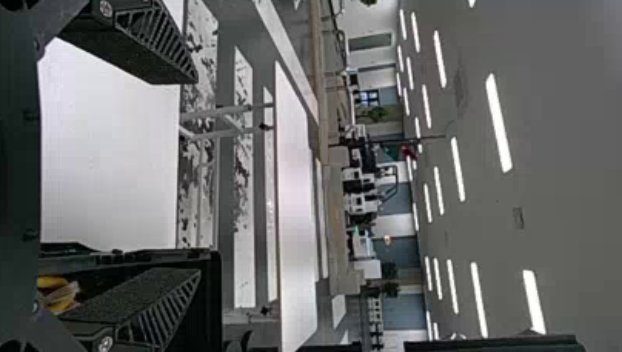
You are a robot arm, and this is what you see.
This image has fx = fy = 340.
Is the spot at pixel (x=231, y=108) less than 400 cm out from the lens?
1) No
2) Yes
2
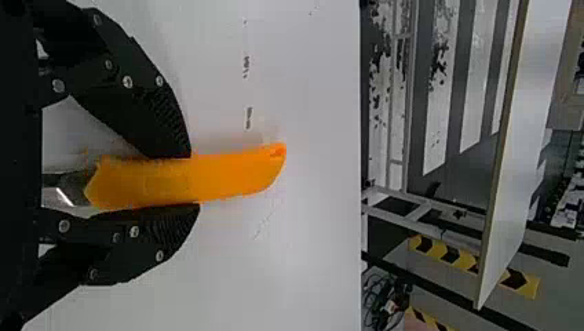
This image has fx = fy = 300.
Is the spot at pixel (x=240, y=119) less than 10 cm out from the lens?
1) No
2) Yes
1
